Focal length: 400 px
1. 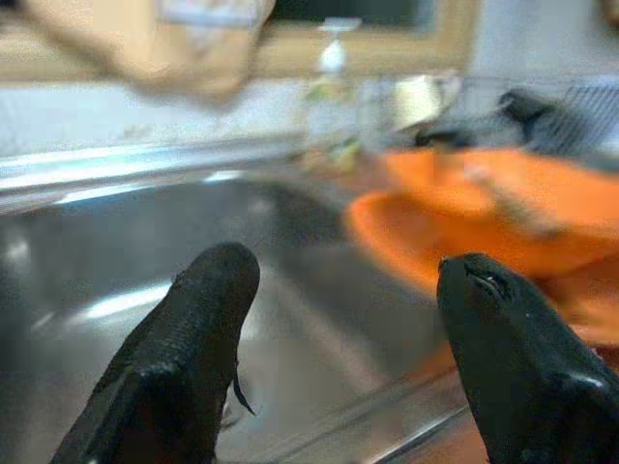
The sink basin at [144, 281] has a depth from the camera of 49.2 cm.
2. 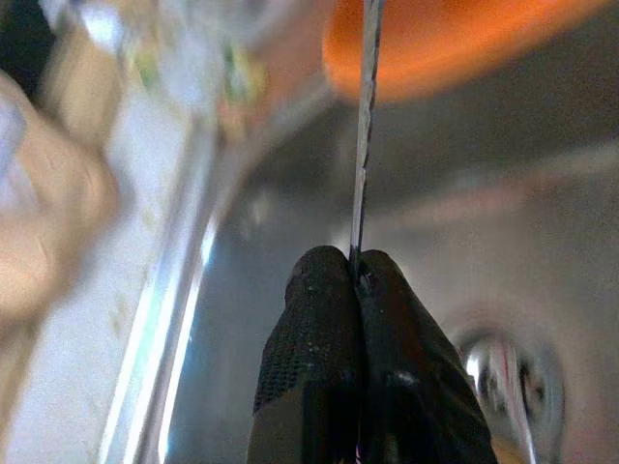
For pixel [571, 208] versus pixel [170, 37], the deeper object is pixel [170, 37].
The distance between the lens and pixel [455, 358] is 6.4 cm.
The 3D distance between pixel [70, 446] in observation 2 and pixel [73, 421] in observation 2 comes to 2.2 cm.
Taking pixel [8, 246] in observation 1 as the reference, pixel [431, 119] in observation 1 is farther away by 19.5 cm.
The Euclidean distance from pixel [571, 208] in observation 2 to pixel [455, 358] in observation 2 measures 27.2 cm.
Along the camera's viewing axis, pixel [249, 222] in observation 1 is 51.9 cm out.
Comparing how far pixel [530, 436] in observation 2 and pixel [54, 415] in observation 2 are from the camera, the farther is pixel [54, 415] in observation 2.
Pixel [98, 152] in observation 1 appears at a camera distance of 50.3 cm.
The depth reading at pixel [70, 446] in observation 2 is 37.6 cm.
